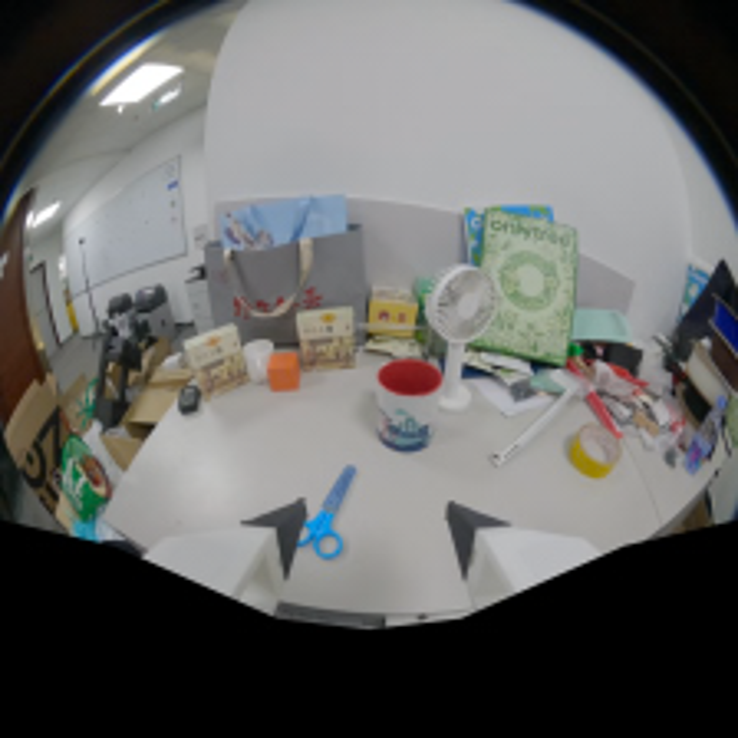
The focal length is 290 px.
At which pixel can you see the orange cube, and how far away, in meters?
(284, 370), 0.461 meters

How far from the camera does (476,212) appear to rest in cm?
51.3

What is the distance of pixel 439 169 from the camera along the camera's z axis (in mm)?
496

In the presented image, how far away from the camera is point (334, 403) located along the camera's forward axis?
17.83 inches

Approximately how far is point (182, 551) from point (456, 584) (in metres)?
0.25

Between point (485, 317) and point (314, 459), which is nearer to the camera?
point (314, 459)

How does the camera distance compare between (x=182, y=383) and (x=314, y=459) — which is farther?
(x=182, y=383)

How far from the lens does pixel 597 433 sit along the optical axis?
318mm

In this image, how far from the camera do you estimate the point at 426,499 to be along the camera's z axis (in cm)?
29.8

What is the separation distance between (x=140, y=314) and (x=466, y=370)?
346.4cm

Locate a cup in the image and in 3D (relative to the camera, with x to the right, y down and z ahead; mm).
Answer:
[406,406], at (42, 40, 321)

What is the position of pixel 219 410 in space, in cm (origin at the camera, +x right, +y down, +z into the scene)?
(-25.4, 6.7, 43.9)

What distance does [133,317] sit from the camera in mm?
2465

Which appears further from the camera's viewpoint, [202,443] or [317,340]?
[317,340]

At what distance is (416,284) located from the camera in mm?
616

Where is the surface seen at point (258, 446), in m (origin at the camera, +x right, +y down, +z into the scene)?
(-0.154, 0.105, 0.372)

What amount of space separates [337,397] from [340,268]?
23.1cm

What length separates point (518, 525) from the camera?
0.822 ft

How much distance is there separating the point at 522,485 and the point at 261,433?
361 mm

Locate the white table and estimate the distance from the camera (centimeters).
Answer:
(495, 495), 29.1 centimeters
